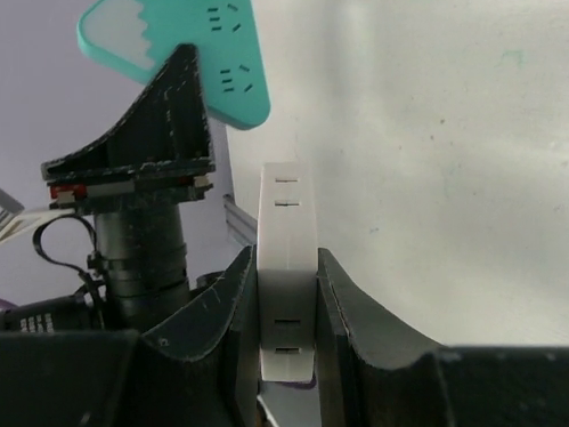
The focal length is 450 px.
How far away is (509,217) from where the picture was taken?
26.3cm

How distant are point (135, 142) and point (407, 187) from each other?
0.657 feet

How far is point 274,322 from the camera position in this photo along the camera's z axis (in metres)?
0.126

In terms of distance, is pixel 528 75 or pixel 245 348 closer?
pixel 245 348

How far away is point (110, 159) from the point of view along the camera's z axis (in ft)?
0.879

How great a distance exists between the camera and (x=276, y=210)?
13.0 centimetres

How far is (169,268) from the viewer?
29.4cm

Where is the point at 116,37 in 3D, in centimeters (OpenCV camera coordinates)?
(-10.4, -10.9, 27.6)

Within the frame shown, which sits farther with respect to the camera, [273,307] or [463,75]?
[463,75]

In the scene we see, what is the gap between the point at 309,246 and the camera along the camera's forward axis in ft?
0.399

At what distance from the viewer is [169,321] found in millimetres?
86

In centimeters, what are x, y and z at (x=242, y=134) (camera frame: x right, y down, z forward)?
(-6.2, -11.8, 66.5)

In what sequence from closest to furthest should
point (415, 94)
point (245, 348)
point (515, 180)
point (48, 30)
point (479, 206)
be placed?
point (245, 348)
point (515, 180)
point (479, 206)
point (415, 94)
point (48, 30)

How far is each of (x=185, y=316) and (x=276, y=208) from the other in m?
0.051

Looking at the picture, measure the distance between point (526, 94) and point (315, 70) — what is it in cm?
23.3

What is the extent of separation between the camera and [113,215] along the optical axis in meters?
0.278

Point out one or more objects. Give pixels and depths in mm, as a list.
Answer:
- teal socket block (164,30): 285 mm
- white plug block (290,264): 119 mm

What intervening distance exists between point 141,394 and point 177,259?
257mm
